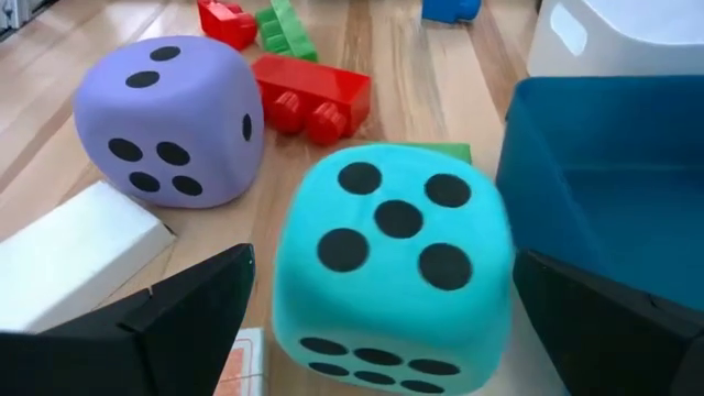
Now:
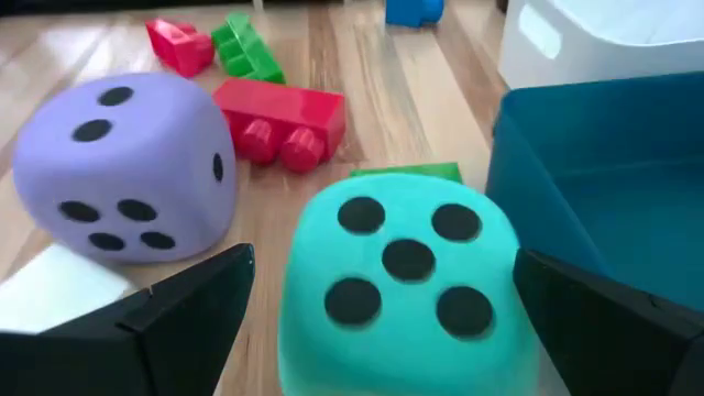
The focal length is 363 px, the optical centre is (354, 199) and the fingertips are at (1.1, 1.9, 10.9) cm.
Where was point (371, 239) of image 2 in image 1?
[367, 198]
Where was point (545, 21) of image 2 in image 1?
[574, 20]
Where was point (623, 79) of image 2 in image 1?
[640, 76]
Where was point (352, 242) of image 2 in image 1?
[349, 200]
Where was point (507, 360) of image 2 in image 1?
[481, 312]
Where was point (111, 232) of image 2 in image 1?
[149, 173]
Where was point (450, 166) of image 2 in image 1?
[461, 147]
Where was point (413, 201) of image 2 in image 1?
[410, 169]
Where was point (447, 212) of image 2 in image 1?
[440, 181]
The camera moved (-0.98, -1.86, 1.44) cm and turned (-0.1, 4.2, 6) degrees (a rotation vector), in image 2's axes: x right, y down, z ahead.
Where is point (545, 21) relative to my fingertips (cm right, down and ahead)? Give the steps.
Same point in image 1: (574, 20)
Lens distortion: small
Without the rotation = (574, 20) rotated by (0.1, -4.2, -6) degrees = (520, 6)
Parallax in x = 520 - 545 = -25 px
Pixels from centre = 520 - 354 = 166 px
Depth = (focal length * move right - pixels from centre * move ahead) / parallax = (363 * (-0.98) - 166 * 1.44) / (-25) = (-355.74 - 239.04) / (-25) = -594.78 / (-25) = 23.8 cm
Right of the camera: about 12.7 cm
Down from the camera: about -11.8 cm
From the fingertips = (right, down, depth) - fingertips = (12.7, -11.8, 23.8) - (1.1, 1.9, 10.9) = (11.6, -13.7, 12.9) cm
If I closed now, would that point be between the fingertips? no
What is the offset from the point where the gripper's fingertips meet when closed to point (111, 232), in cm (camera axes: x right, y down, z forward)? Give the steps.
Same point in image 1: (149, 173)
Lens distortion: small
Without the rotation = (149, 173) rotated by (0.1, -4.2, -6) degrees = (111, 195)
Parallax in y = 195 - 232 = -37 px
Pixels from centre = 195 - 199 = -4 px
Depth = (focal length * move down - pixels from centre * move ahead) / parallax = (363 * (-1.86) - (-4) * 1.44) / (-37) = (-675.18 - (-5.76)) / (-37) = -669.42 / (-37) = 18.1 cm
Right of the camera = (x - centre x) * depth / focal length = (111 - 354) * 18.1 / 363 = -12.1 cm
Down from the camera = (y - centre y) * depth / focal length = (232 - 199) * 18.1 / 363 = 1.6 cm
From the fingertips = (right, down, depth) - fingertips = (-12.1, 1.6, 18.1) - (1.1, 1.9, 10.9) = (-13.2, -0.3, 7.2) cm
If I closed now, would that point be between the fingertips? no
